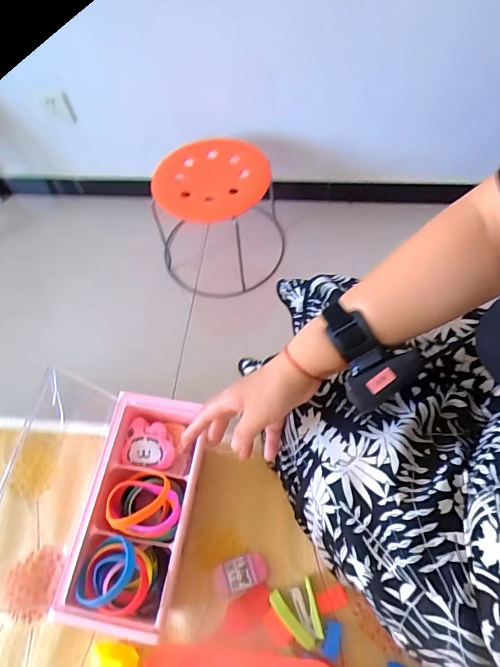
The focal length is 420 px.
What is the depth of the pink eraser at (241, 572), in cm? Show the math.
Edge pixels: (215, 585), (266, 562)
Physical size ≈ 6.3 cm
Apparent size = √((266 − 215)² + (585 − 562)²) = 56 px
Depth = focal length × physical size ÷ apparent size = 420 × 6.3 ÷ 56 = 47.2 cm
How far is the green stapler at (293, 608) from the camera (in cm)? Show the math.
Edge pixels: (289, 588), (310, 650)
Physical size ≈ 6.8 cm
Apparent size = √((310 − 289)² + (650 − 588)²) = 65 px
Depth = focal length × physical size ÷ apparent size = 420 × 6.8 ÷ 65 = 43.9 cm
